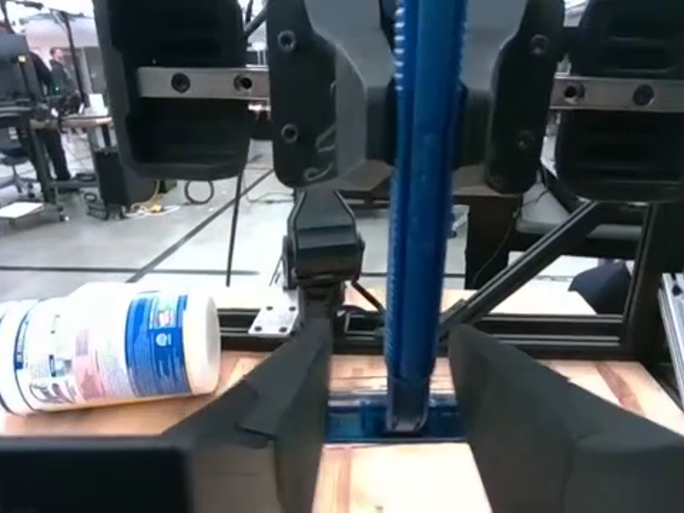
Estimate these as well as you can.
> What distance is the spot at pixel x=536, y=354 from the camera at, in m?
0.509m.
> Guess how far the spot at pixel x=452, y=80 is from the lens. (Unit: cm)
7.2cm.
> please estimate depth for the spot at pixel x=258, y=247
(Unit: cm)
318.4cm.
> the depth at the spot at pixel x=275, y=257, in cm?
301.2cm.
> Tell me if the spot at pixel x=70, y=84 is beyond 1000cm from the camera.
No.
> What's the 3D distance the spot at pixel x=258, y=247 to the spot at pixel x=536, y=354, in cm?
279.4cm.
